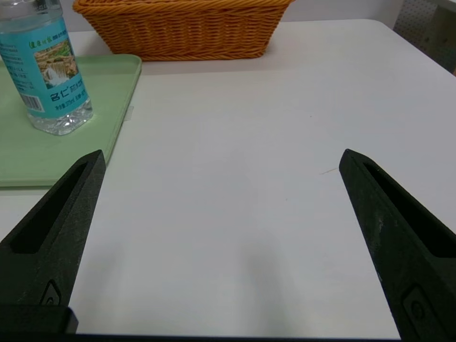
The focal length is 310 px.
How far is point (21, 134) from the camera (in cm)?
32.8
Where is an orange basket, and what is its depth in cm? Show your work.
Pixel: (161, 30)
Opposite edges: (96, 30), (273, 30)
Span in pixels = 273 - 96 = 177 px
Physical span ≈ 23.9 cm
Depth = focal length × physical span / span in pixels = 310 × 23.9 / 177 = 41.9 cm
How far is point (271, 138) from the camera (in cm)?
30.2
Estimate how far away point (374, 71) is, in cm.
39.9
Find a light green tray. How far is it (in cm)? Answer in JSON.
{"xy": [12, 156], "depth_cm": 30.1}
